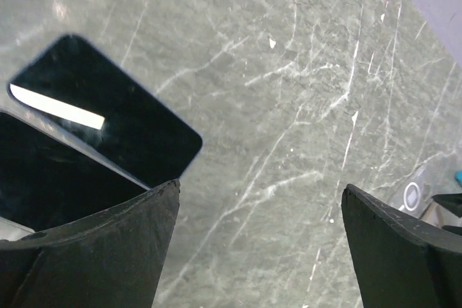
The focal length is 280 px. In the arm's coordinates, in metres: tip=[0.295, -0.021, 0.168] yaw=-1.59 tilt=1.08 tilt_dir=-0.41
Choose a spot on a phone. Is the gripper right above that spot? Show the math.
Phone: pixel (72, 86)
Going straight down, the gripper lands at: (173, 180)
Gap right in the picture ≈ -0.086 m
Gap up in the picture ≈ 0.076 m
Picture right, in the arm's axes = (cos(yaw), sin(yaw)) = (cos(-1.59), sin(-1.59)) = (-0.019, -1.000)
Picture up, in the arm's axes = (-sin(yaw), cos(yaw)) = (1.000, -0.019)
Move = gap right * picture right + gap up * picture up = -0.086 * (-0.019, -1.000) + 0.076 * (1.000, -0.019) = (0.078, 0.085) m
New position = tip + move = (0.295, -0.021) + (0.078, 0.085) = (0.373, 0.064) m
Distance to move = sqrt(0.078^2 + 0.085^2) = 0.115 m
Lined up (within 0.02 m)? 0.115 >= 0.02, so no
